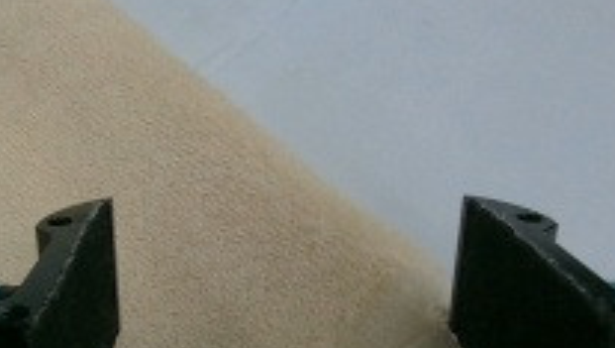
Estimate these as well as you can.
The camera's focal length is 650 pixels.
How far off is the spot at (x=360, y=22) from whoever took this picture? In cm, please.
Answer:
The distance from the camera to the spot at (x=360, y=22) is 18.2 cm.
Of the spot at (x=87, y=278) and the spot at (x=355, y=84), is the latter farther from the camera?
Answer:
Yes
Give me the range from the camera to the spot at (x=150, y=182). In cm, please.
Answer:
The range from the camera to the spot at (x=150, y=182) is 14.4 cm.
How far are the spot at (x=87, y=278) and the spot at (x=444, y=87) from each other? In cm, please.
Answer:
Measured in 3D, the distance from the spot at (x=87, y=278) to the spot at (x=444, y=87) is 11.2 cm.
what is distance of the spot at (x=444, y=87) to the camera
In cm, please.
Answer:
The spot at (x=444, y=87) sits 17.0 cm from the camera.
